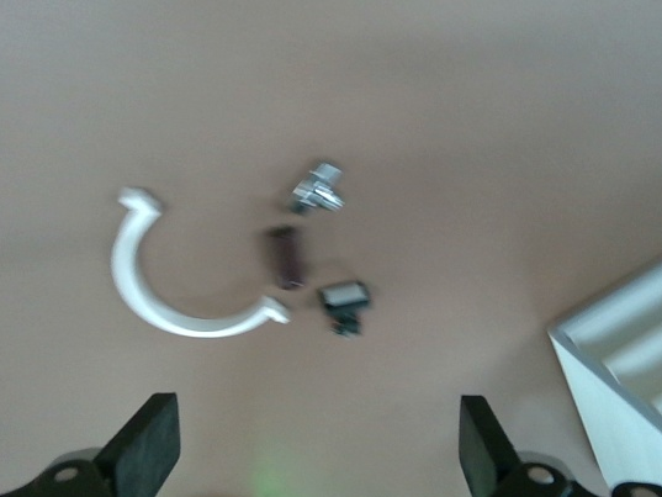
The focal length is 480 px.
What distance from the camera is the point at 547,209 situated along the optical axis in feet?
1.773

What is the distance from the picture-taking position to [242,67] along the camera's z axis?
0.420 meters

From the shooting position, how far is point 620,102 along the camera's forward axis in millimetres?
502

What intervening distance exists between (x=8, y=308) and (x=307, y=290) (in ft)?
0.961

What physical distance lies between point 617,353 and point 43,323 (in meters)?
0.639

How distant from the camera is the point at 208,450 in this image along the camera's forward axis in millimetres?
593

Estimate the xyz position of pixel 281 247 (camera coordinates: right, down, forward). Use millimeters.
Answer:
(-49, -1, 482)

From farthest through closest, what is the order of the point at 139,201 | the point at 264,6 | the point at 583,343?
1. the point at 583,343
2. the point at 139,201
3. the point at 264,6

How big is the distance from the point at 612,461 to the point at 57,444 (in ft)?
2.369

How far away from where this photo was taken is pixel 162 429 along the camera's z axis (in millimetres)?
141

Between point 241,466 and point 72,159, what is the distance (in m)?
0.419

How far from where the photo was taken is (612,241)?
0.579 m

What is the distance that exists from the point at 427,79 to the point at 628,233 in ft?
1.110

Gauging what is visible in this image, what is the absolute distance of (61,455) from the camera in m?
0.554

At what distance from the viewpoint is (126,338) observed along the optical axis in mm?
509

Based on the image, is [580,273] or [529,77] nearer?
[529,77]

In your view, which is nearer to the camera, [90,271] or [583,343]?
[90,271]

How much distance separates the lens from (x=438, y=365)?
60.8 cm

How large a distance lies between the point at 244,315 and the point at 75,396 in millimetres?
204

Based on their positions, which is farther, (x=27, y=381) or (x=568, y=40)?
(x=27, y=381)

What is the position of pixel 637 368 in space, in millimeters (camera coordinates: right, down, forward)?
(352, 137, 532)

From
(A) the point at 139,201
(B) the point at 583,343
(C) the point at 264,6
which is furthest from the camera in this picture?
(B) the point at 583,343

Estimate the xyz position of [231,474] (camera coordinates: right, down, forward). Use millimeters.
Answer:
(-127, 288, 616)
